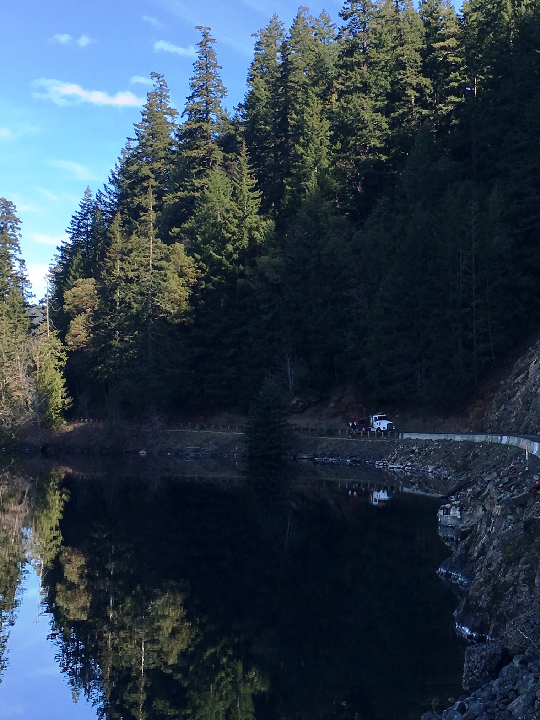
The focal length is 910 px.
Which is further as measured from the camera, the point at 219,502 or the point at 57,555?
the point at 219,502

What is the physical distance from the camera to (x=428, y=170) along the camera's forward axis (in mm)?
68020

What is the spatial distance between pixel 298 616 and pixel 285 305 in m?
51.6

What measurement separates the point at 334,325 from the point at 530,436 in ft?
98.2

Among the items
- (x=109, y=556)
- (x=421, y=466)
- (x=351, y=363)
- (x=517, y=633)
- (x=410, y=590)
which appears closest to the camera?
(x=517, y=633)

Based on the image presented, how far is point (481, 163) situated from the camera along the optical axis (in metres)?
67.7

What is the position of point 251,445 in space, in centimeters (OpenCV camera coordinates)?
(-110, 572, 6162)

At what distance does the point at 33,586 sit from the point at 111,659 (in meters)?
8.65

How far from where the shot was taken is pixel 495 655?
1628 cm

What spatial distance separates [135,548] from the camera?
34.2 meters

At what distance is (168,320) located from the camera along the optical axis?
266ft

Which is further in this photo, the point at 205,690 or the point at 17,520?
the point at 17,520

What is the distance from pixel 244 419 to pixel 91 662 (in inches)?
2168

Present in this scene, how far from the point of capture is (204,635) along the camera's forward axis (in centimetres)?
2221

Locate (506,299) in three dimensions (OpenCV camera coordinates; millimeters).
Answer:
(15065, -3855, 56515)

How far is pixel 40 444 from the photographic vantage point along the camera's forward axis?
82692mm

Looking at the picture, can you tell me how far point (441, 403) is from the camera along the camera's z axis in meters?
61.7

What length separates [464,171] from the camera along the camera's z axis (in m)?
69.2

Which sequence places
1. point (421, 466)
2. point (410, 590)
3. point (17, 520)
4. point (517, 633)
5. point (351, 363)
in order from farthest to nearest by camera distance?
point (351, 363) > point (421, 466) > point (17, 520) > point (410, 590) > point (517, 633)

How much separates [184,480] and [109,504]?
12.3 m

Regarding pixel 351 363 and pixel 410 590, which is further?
pixel 351 363

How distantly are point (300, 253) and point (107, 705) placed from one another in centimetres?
5896

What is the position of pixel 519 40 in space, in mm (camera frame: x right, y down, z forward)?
(18113, -23267, 63736)
